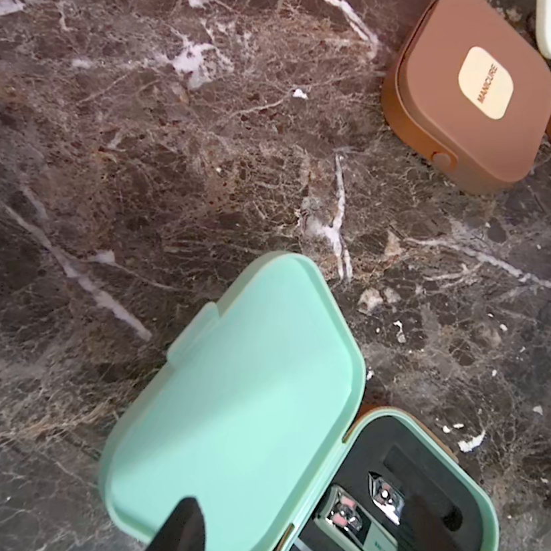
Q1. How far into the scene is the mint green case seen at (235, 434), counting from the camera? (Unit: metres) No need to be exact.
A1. I'd estimate 0.18 metres.

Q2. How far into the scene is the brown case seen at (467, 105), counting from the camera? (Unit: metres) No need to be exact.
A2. I'd estimate 0.28 metres.

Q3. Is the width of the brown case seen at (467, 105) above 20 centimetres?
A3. nope

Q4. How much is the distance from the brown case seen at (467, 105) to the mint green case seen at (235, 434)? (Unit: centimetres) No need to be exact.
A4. About 23 centimetres, straight-line.

